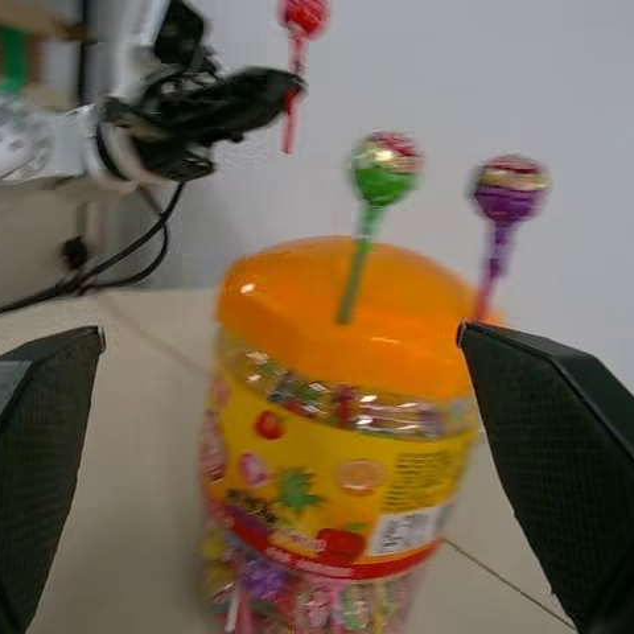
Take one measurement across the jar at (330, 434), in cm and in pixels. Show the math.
Physical size ≈ 12.3 cm
Opposite edges: (202, 433), (473, 437)
Apparent size = √((473 − 202)² + (437 − 433)²) = 271 px
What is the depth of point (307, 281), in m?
0.212
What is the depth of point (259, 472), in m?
0.225
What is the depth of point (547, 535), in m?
0.073
